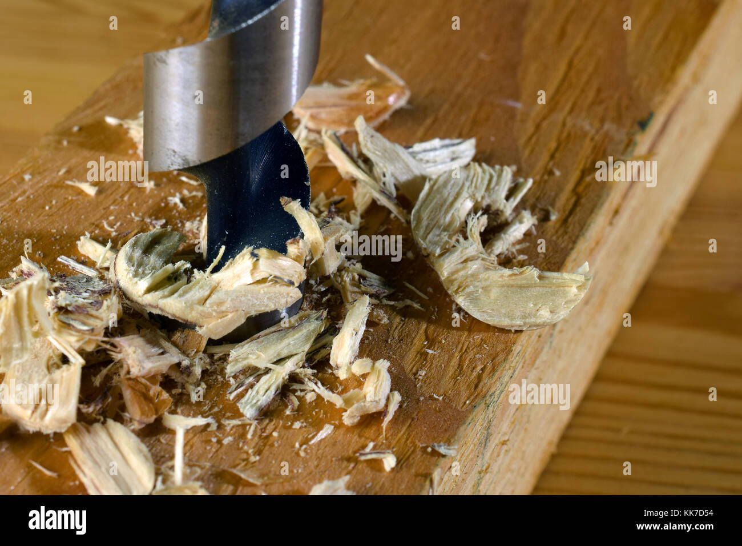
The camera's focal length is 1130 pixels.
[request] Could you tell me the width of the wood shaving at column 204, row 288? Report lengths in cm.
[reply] about 1.1 centimeters
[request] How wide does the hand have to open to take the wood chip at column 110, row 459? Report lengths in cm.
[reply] about 0.8 centimeters
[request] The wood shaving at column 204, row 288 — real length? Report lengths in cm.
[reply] about 2.2 centimeters
